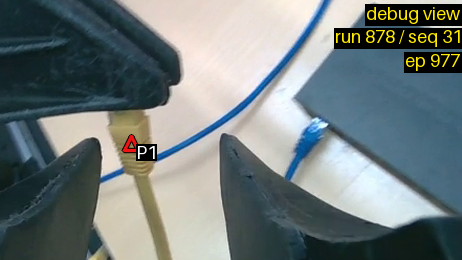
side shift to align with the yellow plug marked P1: left by 10 mm
